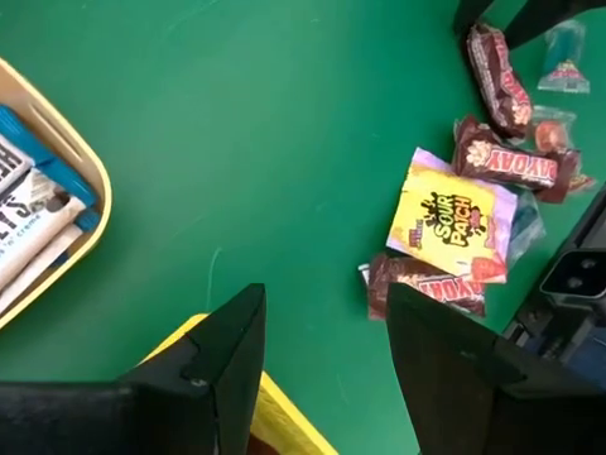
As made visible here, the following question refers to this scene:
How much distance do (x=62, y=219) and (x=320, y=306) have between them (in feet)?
0.498

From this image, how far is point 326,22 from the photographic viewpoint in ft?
0.925

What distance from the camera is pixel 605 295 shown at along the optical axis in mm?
261

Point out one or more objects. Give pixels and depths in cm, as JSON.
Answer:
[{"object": "yellow Sour Patch packet", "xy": [445, 221], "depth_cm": 26.9}, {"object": "yellow basket", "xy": [87, 164], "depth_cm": 17.9}]

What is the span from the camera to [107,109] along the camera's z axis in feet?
0.744

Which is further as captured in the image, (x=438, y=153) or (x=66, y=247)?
(x=438, y=153)

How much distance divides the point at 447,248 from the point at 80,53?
249 millimetres

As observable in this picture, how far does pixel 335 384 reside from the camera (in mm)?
251

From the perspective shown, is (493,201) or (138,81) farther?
(493,201)

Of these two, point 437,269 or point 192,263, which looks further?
point 437,269

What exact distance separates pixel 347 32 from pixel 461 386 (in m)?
0.271

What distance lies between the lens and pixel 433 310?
0.286 feet

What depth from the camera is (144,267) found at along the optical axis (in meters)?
0.223

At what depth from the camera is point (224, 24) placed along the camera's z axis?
0.843 ft

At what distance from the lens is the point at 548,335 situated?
0.926ft

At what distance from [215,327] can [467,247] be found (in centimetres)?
22.5

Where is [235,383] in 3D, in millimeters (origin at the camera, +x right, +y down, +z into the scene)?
(-12, 27, 71)

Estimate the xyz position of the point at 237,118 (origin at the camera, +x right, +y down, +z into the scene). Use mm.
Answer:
(-41, -68, 252)
